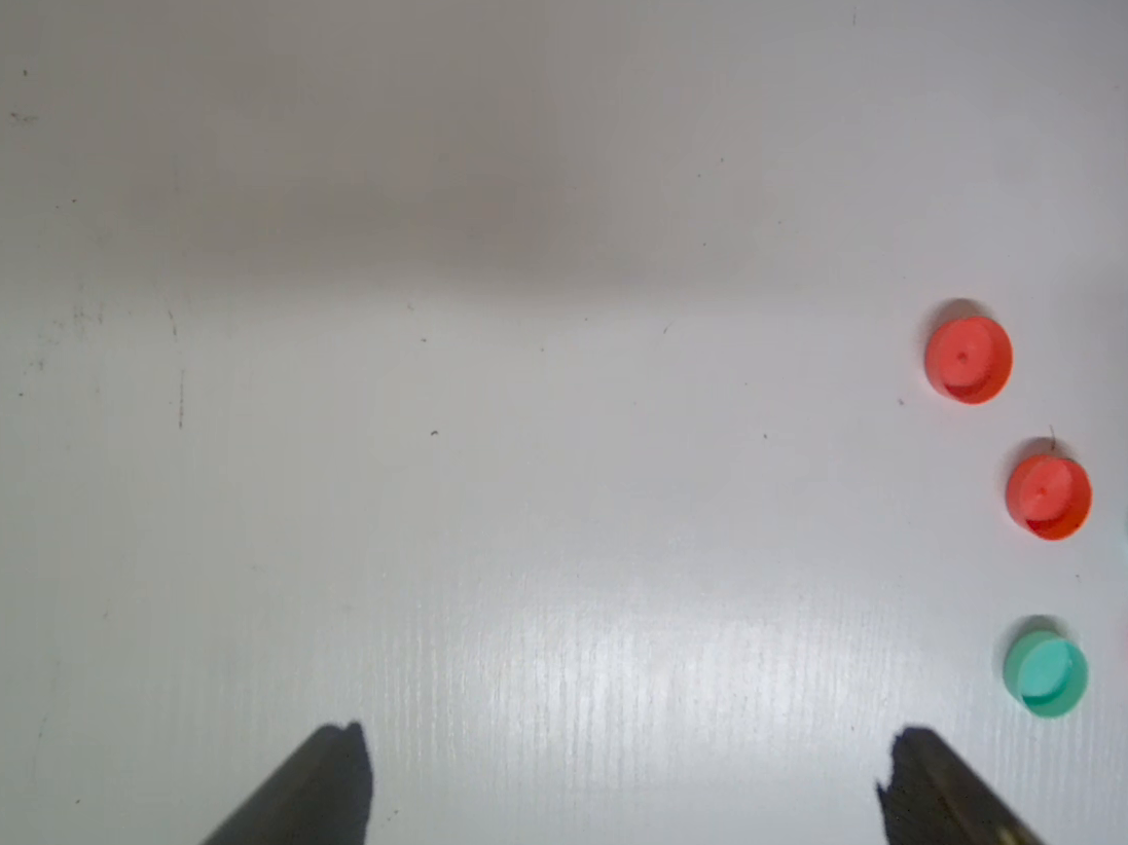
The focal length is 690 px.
how wide would u say the red cap near (970, 352) is
=> 3 cm
